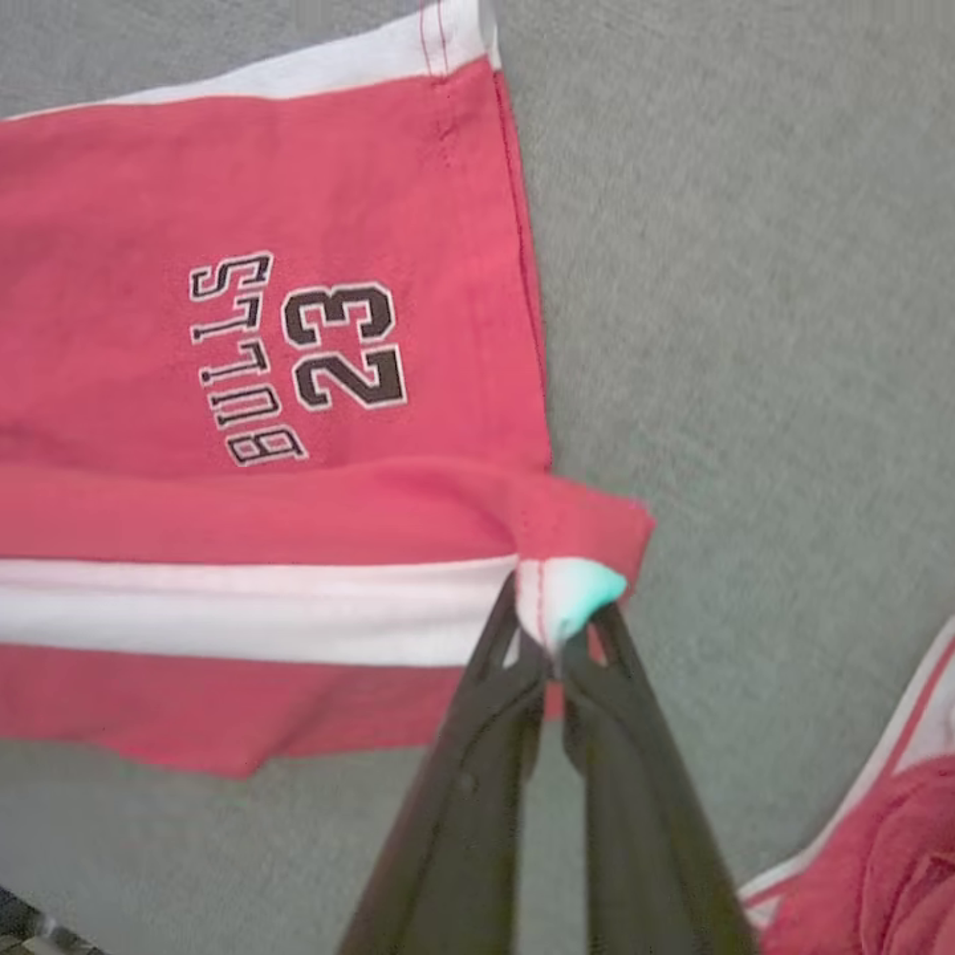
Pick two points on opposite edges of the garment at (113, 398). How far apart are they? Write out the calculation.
Real size ~ 21.3 cm
Opposite edges: (37, 115), (215, 771)
Size in pixels = sqrt((215 - 37)**2 + (771 - 115)**2) = 680 px
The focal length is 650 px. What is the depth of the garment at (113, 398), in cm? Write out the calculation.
Distance from the camera = focal length * real size / size in pixels = 650 * 21.3 / 680 = 20.4 cm
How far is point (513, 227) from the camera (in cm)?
19.5
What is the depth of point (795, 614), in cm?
19.9
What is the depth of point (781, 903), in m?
0.198
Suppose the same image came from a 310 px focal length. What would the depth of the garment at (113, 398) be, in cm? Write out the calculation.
Distance from the camera = focal length * real size / size in pixels = 310 * 21.3 / 680 = 9.7 cm
